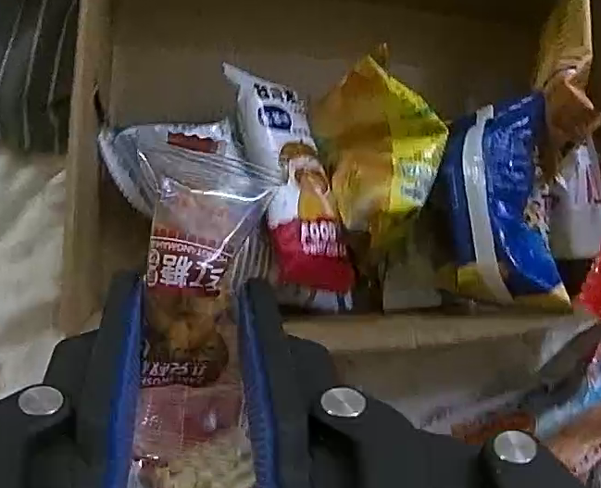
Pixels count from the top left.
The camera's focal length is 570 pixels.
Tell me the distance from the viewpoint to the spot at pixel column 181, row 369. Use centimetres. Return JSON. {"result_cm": 11.8}
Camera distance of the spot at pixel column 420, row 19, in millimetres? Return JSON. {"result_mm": 319}
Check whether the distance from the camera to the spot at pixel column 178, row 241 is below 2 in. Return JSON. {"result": false}
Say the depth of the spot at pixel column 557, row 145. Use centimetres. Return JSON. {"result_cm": 25.1}
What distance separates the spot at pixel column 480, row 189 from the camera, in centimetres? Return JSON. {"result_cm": 23.8}
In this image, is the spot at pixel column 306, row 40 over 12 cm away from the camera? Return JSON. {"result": true}
